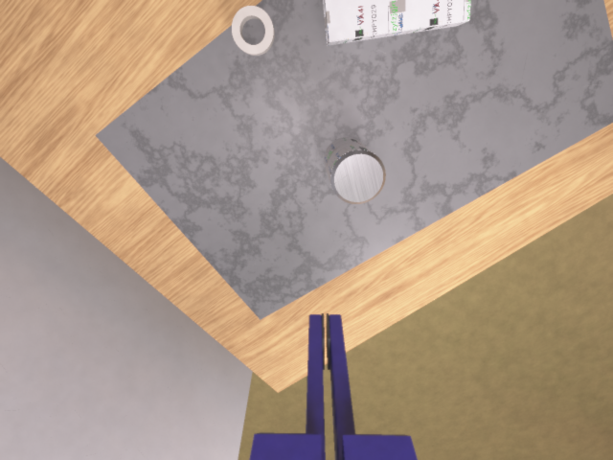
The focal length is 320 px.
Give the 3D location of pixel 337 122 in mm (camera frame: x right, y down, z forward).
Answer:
(46, -158, 466)

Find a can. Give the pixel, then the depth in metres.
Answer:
[353,171], 0.372 metres

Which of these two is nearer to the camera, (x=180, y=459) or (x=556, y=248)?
(x=180, y=459)

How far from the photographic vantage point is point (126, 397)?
1.731ft

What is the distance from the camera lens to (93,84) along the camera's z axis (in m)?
0.441

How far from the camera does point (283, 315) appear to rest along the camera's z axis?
1.982ft

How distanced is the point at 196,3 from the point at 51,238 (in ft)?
1.588

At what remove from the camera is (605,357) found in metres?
1.679

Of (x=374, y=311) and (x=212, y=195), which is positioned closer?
(x=212, y=195)

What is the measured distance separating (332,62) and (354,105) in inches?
2.53

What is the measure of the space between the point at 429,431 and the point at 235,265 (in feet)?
6.361

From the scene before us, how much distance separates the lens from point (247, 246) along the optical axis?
544 millimetres

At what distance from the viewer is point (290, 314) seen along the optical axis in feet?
1.981

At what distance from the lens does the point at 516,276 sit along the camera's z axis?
1465mm

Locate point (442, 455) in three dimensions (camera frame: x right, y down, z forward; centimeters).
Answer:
(84.0, 139.8, 197.7)

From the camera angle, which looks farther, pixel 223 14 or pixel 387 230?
pixel 387 230

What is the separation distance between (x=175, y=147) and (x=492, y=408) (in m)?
2.163

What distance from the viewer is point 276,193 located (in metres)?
0.507
